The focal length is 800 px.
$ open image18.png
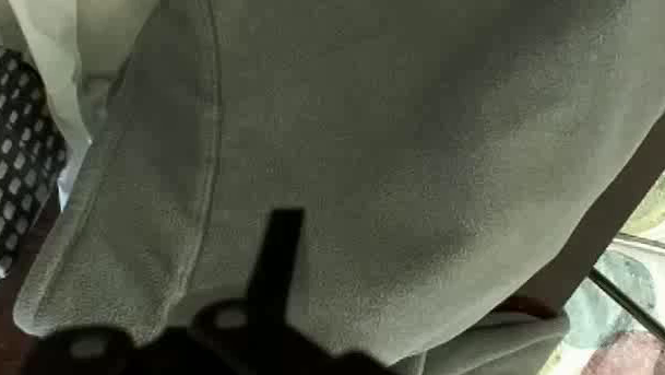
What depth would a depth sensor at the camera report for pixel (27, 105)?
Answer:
408 mm
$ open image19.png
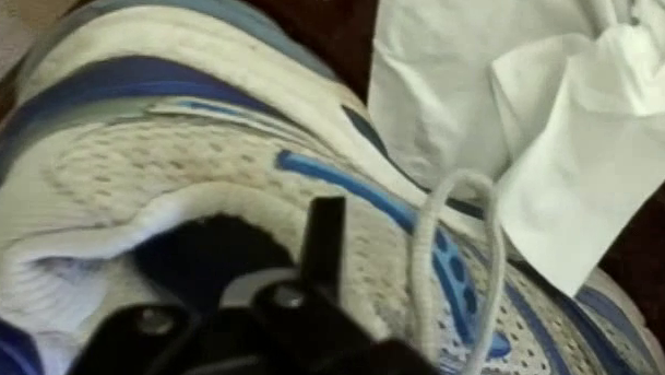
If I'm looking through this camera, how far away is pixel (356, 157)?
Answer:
226 mm
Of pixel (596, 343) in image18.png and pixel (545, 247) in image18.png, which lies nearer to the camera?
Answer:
Pixel (545, 247) in image18.png
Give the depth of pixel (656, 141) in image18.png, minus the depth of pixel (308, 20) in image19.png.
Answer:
227 mm
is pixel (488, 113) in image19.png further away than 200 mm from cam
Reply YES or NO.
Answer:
YES
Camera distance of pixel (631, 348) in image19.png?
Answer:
255 mm
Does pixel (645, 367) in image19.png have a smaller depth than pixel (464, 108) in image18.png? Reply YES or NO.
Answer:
YES
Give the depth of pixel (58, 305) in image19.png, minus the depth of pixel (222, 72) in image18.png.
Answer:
-173 mm
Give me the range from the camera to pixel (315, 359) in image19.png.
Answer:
104 mm
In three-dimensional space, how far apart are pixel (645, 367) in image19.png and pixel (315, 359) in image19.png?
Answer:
188 mm
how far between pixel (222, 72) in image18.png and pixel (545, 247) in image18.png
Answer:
167 mm
